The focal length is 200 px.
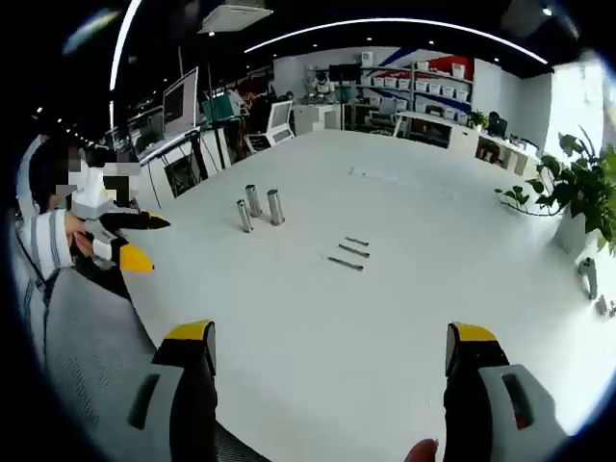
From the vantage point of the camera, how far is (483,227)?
0.301 m

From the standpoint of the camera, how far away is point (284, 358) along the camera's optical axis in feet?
0.564

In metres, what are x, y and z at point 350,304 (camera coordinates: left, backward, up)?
(-0.033, -0.216, -0.077)

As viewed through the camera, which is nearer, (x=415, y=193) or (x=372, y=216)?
(x=372, y=216)

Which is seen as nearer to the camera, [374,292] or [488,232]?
[374,292]

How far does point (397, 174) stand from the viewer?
0.444 metres

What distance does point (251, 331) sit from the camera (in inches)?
7.59

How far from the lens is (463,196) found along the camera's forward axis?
38.0 cm

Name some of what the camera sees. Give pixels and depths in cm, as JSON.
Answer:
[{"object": "metal pins", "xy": [251, 200], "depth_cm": 33.1}]

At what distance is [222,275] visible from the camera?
0.247 m

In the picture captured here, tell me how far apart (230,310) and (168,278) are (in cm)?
13.0

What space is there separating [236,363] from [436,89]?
3601mm

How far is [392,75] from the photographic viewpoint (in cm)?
226.7

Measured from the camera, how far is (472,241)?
0.914 feet

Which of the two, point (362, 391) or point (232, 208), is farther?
point (232, 208)

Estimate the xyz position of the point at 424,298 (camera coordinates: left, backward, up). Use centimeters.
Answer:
(-12.4, -21.3, -7.6)

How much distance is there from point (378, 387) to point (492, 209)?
447mm

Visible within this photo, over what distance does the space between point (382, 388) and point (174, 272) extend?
1.022ft
